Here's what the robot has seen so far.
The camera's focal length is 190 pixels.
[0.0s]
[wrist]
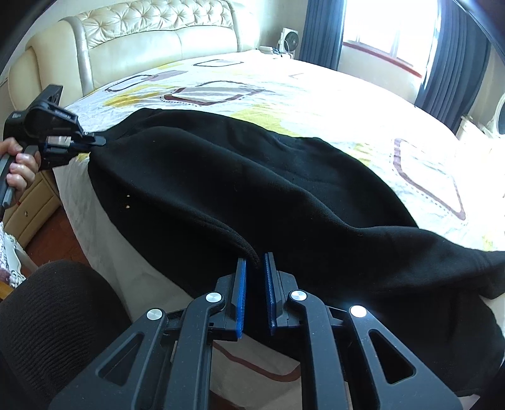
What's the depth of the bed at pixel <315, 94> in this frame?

18.6 inches from the camera.

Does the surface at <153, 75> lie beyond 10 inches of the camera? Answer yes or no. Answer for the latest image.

Yes

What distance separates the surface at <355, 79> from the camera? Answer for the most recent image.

Around 38.3 inches.

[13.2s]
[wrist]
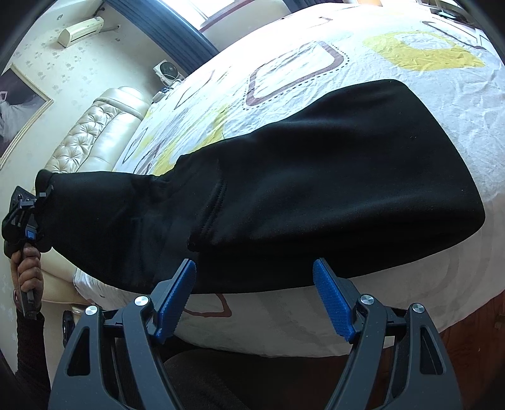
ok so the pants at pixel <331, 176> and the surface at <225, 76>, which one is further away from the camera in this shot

The surface at <225, 76> is further.

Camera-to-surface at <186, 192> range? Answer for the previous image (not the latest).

Roughly 6.4 inches from the viewpoint.

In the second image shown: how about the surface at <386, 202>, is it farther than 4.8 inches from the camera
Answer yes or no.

No

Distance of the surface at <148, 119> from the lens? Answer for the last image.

Maybe 48.2 inches.

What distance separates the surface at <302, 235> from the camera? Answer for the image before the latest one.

Looks like 5.6 inches.

